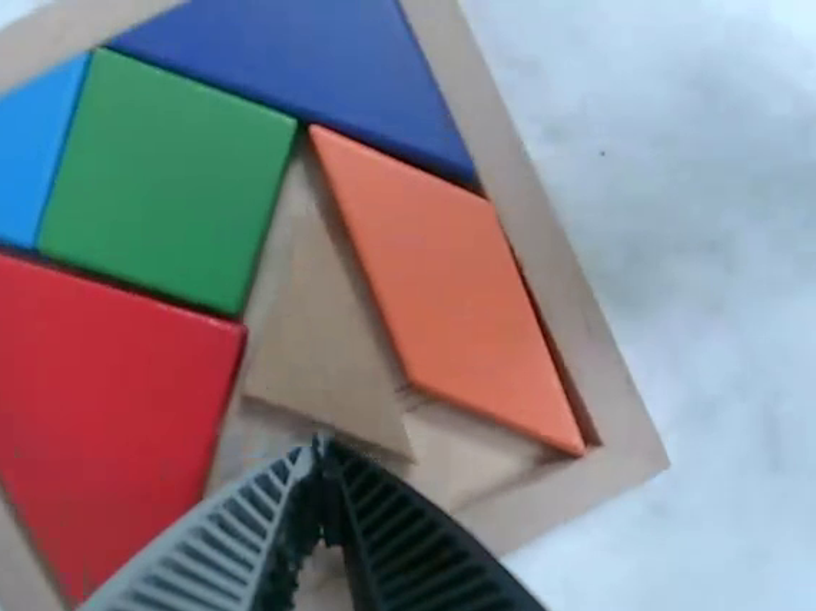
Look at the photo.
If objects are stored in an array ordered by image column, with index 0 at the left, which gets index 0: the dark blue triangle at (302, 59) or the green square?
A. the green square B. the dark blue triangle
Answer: A.
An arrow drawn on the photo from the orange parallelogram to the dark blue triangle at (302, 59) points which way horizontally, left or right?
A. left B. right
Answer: A.
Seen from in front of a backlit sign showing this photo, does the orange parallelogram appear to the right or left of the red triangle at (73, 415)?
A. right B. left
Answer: A.
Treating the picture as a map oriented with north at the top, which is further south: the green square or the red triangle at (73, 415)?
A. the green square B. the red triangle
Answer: B.
